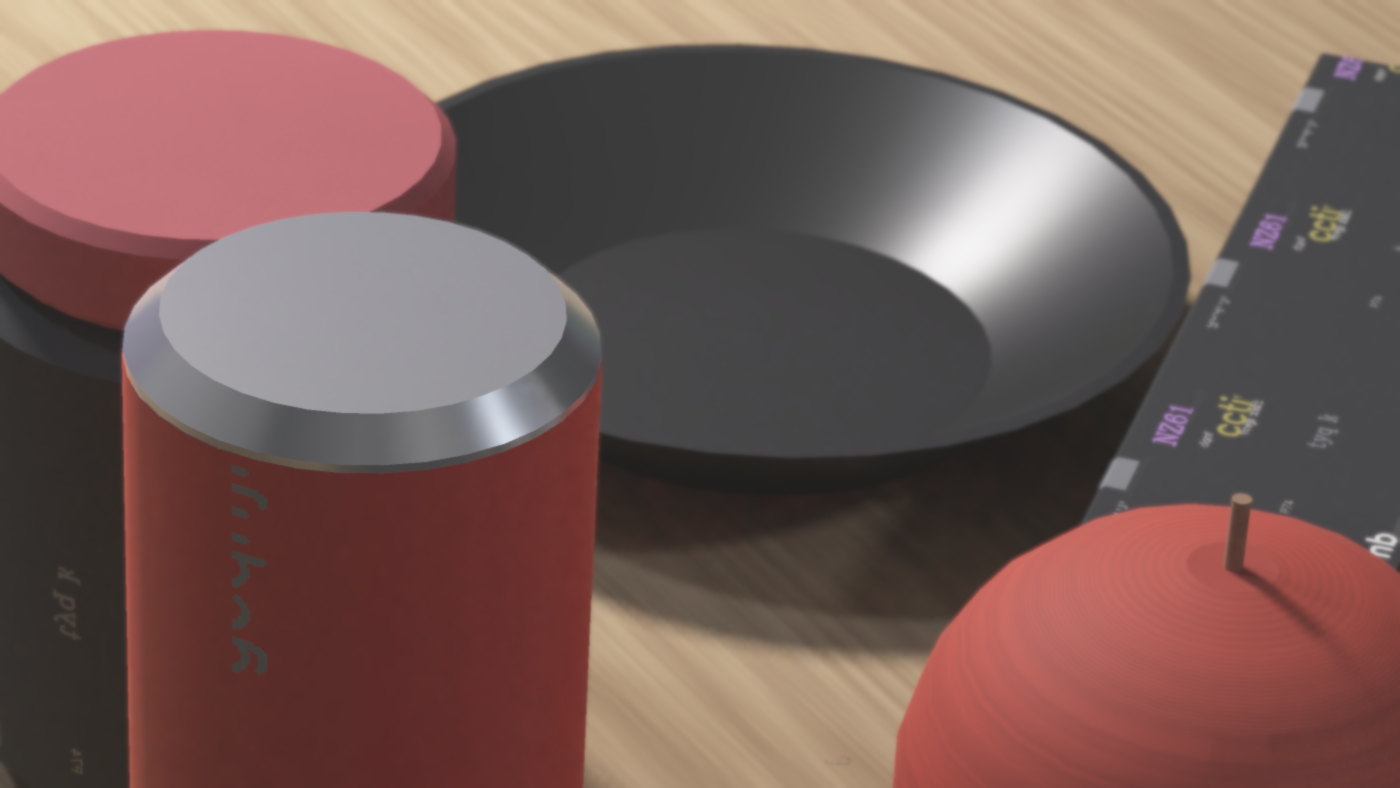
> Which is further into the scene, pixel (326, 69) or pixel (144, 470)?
pixel (326, 69)
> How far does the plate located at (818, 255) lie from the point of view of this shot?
roughly 0.790 meters
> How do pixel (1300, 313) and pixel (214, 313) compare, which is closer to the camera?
pixel (214, 313)
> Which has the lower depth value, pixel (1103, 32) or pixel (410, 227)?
pixel (410, 227)
